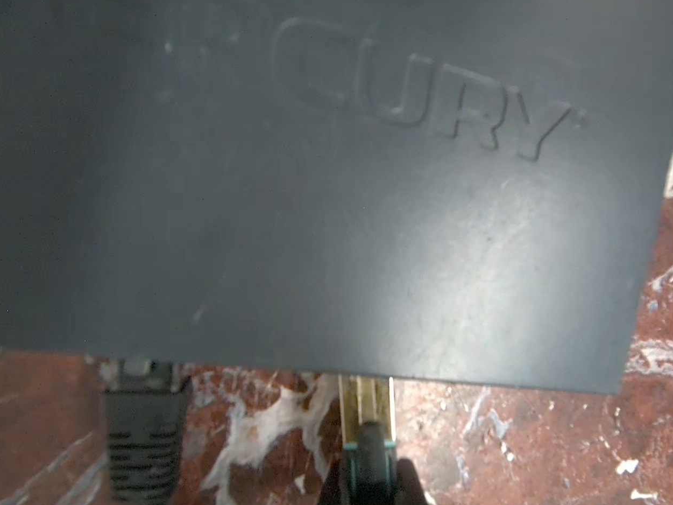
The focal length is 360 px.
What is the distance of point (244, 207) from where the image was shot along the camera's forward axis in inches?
2.57

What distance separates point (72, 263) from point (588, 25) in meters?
0.106

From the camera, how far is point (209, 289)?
6.4 cm

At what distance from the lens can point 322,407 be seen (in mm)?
93

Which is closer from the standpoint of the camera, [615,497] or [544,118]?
[544,118]

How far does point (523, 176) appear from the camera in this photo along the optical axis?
73mm

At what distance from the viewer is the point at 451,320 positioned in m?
0.070

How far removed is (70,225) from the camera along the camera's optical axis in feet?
0.202

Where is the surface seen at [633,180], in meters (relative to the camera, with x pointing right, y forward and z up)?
(0.069, 0.077, 0.015)

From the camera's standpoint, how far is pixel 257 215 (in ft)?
0.216

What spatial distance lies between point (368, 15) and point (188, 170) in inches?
1.60

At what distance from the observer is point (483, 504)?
0.103m

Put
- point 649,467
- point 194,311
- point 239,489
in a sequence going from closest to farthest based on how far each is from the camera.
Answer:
point 194,311 < point 239,489 < point 649,467

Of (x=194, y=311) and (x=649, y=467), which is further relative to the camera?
(x=649, y=467)

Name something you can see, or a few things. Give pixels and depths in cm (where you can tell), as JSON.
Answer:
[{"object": "plug", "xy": [367, 455], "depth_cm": 7.9}, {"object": "chunkier black connector", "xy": [144, 443], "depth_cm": 7.0}, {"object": "dark grey switch", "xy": [306, 174]}]

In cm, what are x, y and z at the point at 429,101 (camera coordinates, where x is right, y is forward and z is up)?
(1.8, 7.0, 2.7)

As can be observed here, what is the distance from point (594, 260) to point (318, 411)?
0.246 ft

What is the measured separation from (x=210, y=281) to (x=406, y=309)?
3.6 centimetres
